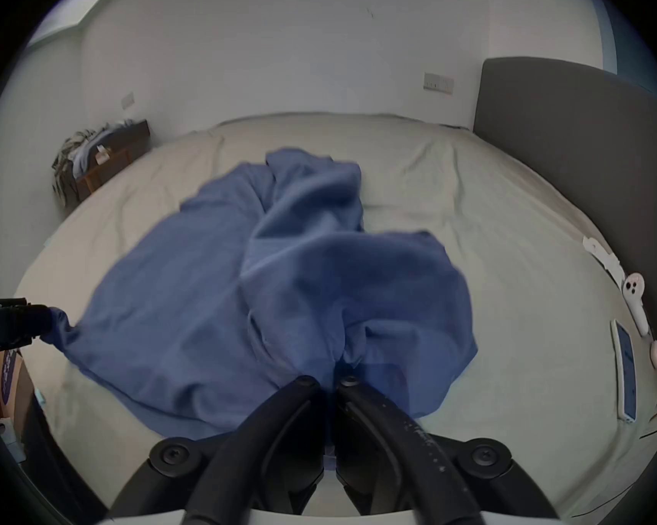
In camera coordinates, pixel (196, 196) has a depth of 31.4 centimetres.
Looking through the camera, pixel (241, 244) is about 22.4 centimetres away.
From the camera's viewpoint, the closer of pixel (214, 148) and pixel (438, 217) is pixel (438, 217).
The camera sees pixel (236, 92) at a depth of 100.4 centimetres.
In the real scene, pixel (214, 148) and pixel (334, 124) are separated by 46.3 centimetres, point to point.
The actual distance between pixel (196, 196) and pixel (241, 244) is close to 18.2 centimetres.
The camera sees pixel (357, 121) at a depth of 84.4 centimetres.
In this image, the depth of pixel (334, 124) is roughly 76.5 centimetres.
